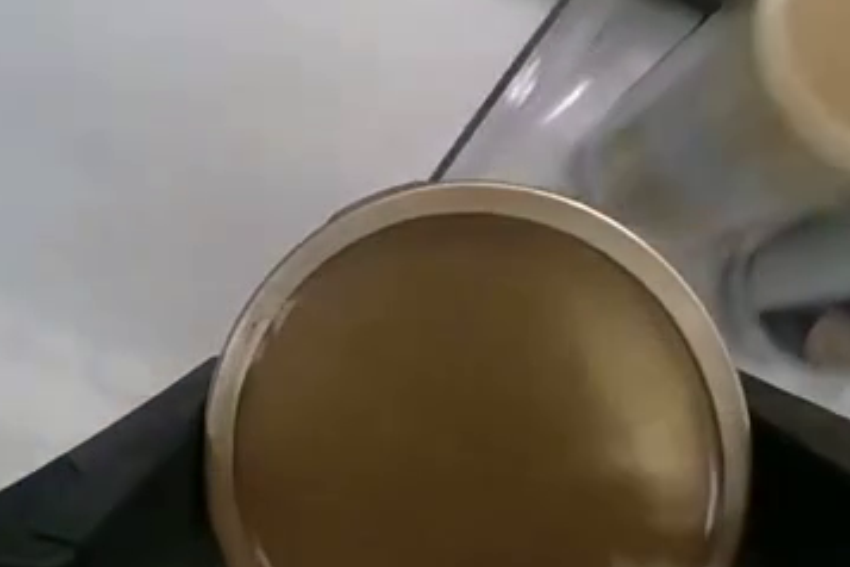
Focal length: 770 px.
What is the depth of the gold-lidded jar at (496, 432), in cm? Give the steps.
Physical size ≈ 5.6 cm
Opposite edges: (208, 432), (746, 432)
Size in pixels = 746 - 208 = 538 px
Distance = focal length · physical size / size in pixels = 770 · 5.6 / 538 = 8.0 cm
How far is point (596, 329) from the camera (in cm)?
8.2
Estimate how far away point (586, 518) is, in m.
0.080
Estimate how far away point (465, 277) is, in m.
0.083
